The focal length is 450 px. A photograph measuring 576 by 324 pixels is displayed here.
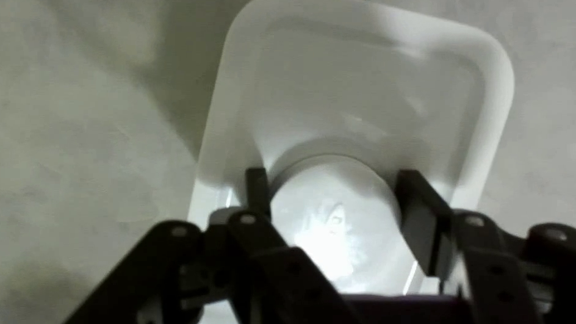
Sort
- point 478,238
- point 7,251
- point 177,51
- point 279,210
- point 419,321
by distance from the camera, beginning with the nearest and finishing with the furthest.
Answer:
1. point 419,321
2. point 478,238
3. point 279,210
4. point 177,51
5. point 7,251

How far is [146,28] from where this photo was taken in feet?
1.048

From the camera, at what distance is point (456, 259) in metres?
0.112

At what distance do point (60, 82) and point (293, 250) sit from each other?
29.6 centimetres

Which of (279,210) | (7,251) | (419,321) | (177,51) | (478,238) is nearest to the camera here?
(419,321)

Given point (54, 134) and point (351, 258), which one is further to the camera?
point (54, 134)

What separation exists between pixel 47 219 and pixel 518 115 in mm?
373

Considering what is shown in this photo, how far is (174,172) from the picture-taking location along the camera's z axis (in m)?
0.347

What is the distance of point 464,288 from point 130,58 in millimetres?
293

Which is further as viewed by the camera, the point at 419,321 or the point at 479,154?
the point at 479,154

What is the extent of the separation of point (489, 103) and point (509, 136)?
172 millimetres

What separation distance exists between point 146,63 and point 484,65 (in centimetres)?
23.5

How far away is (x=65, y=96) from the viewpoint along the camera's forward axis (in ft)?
1.089

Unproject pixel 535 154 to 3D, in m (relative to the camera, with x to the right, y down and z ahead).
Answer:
(0.180, -0.006, 0.341)

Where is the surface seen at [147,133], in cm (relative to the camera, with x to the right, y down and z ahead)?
(-10.9, -2.2, 33.9)

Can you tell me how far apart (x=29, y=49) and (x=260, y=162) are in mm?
247

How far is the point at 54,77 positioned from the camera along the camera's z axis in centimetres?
32.8

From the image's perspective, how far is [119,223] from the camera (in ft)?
1.173

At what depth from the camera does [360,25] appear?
0.579ft

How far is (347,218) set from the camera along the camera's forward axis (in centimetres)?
17.9

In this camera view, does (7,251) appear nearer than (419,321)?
No

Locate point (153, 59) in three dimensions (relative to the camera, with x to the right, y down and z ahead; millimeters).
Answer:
(-100, -76, 325)

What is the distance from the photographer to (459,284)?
0.107 metres
